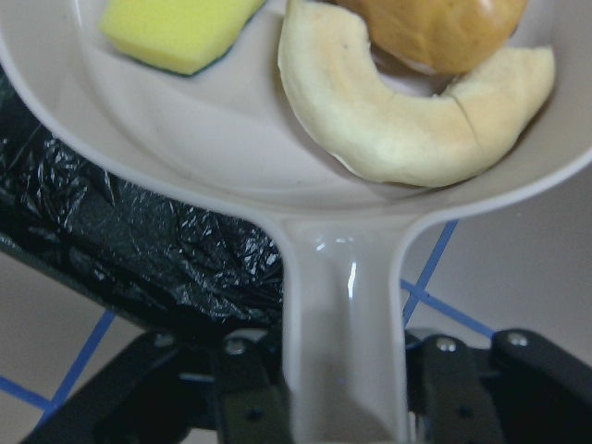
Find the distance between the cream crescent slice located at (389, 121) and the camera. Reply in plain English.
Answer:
Along the camera's viewing axis, the cream crescent slice located at (389, 121) is 0.153 m out.
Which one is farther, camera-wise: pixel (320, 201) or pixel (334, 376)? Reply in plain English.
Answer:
Comparing pixel (334, 376) and pixel (320, 201), the more distant object is pixel (320, 201).
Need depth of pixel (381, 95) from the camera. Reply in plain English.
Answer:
Relative to the camera, pixel (381, 95) sits at a depth of 0.155 m.
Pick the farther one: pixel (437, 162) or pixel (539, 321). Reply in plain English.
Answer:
Looking at pixel (437, 162) and pixel (539, 321), the one further back is pixel (539, 321).
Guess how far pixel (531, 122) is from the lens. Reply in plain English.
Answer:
Seen from the camera, pixel (531, 122) lies at a depth of 0.165 m.
